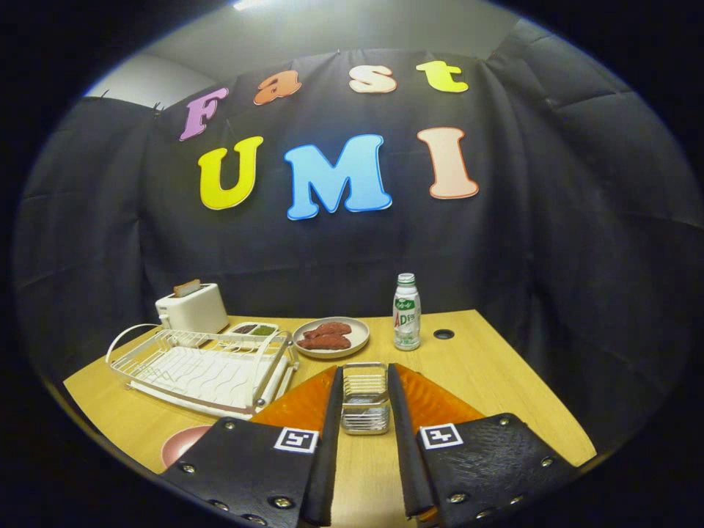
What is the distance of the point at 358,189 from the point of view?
0.72 m

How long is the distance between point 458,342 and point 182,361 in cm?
70.0

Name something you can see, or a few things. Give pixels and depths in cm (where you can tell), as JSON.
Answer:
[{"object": "wooden table", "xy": [475, 381], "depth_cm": 34.3}, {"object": "small metal wire basket", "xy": [365, 411]}, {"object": "green cap", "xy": [407, 280], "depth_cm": 48.8}, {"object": "white wire dish rack", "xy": [204, 363]}, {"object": "white toaster", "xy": [191, 308], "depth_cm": 55.1}, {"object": "small sauce dish", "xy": [253, 329], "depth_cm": 65.9}]

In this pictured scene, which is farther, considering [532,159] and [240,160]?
[240,160]

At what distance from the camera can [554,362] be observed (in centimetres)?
50.2

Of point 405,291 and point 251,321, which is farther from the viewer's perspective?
point 251,321

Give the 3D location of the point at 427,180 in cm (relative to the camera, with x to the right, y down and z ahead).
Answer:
(23.5, -30.3, 68.9)

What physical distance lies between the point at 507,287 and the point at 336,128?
86.2 cm

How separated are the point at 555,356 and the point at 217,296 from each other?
1123mm

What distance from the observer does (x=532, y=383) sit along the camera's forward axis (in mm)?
281

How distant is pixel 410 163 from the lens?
68.9 centimetres

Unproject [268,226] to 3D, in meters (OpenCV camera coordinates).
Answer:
(-0.285, -0.146, 0.780)

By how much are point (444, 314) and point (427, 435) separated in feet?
2.37

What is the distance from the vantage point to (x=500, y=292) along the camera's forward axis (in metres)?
0.71

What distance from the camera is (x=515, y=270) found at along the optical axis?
69.4 cm

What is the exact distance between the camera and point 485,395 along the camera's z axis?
0.30 metres

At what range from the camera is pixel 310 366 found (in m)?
0.48
